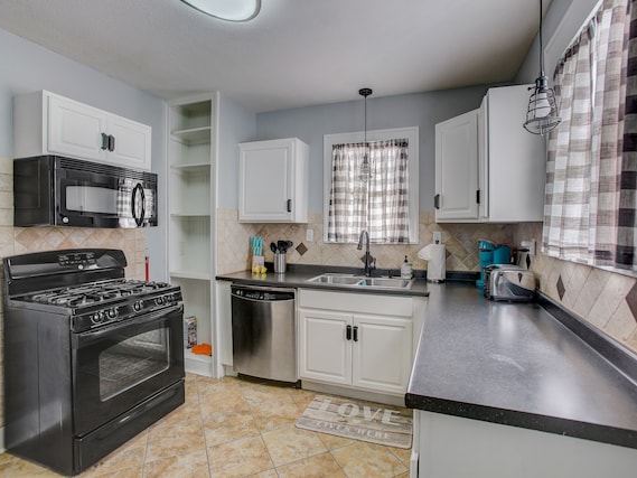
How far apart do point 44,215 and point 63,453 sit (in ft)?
4.31

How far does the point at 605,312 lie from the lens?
1183 mm

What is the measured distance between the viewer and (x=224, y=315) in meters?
3.02

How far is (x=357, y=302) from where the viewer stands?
8.25ft

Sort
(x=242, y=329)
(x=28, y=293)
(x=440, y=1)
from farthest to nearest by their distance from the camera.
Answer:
(x=242, y=329) → (x=28, y=293) → (x=440, y=1)

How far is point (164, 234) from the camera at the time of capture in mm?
3187

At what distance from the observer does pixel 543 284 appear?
1.85m

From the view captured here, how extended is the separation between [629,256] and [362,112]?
8.44 feet

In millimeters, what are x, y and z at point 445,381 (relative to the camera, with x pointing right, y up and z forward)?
(365, -410, 948)

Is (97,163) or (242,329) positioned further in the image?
(242,329)

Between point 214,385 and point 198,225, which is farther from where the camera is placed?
point 198,225

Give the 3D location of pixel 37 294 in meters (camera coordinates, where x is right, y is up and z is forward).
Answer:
(-1.69, -0.34, 2.08)

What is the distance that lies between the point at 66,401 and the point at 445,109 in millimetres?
3291

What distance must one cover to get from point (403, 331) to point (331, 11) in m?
2.06

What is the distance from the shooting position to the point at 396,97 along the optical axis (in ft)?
9.85

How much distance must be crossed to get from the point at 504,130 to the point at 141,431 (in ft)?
9.55

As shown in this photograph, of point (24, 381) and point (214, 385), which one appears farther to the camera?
point (214, 385)

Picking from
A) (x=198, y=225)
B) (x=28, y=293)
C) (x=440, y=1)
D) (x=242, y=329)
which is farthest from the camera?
(x=198, y=225)

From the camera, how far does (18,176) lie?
210 cm

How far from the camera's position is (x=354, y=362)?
2.54 metres

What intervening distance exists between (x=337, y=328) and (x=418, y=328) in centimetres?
62

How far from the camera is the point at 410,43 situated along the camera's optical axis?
211 cm

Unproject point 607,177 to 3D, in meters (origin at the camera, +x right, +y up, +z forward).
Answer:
(0.92, 0.20, 1.02)
